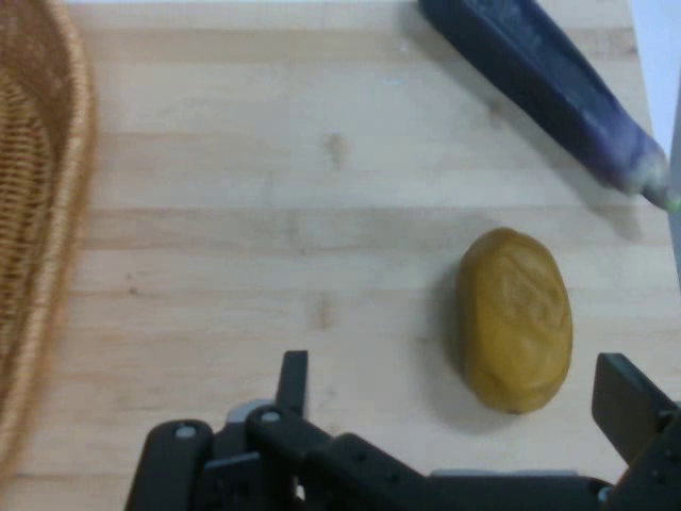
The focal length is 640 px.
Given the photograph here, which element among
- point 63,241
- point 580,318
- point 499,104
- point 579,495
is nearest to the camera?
point 579,495

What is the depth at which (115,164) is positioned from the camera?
370mm

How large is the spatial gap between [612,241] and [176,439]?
30.6 centimetres

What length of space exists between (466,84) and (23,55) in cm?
25.8

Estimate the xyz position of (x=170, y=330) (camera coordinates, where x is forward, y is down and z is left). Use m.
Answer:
(0.344, 0.040, 0.091)

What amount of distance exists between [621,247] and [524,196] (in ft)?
0.197

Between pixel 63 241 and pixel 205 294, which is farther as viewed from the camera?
pixel 205 294

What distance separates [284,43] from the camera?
0.393m

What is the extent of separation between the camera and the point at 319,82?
386 millimetres

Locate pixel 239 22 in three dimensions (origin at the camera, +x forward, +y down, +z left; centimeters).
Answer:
(39.7, -14.2, 6.2)

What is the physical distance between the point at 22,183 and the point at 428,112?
233 millimetres

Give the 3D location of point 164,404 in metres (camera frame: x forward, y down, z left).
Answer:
(0.333, 0.077, 0.091)

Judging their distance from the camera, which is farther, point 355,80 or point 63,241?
point 355,80

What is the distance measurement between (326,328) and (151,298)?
0.095 meters

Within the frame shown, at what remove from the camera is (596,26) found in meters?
0.401

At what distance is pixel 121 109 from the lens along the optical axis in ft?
1.246

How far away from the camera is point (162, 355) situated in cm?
34.0

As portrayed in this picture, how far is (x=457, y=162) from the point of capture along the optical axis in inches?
14.69

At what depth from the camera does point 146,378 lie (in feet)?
1.105

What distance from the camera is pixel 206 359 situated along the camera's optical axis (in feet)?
1.115

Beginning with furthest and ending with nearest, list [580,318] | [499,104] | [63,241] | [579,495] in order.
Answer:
1. [499,104]
2. [580,318]
3. [63,241]
4. [579,495]

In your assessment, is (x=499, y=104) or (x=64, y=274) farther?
(x=499, y=104)

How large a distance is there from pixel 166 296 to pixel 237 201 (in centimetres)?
6.6
